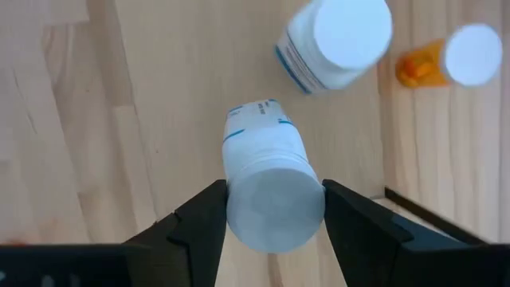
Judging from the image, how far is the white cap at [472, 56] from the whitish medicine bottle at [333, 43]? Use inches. I'd say 5.8 inches.
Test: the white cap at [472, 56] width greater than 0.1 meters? no
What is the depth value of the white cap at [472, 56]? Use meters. I'd say 0.192 meters.
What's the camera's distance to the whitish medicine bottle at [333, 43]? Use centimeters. 12.1 centimeters.
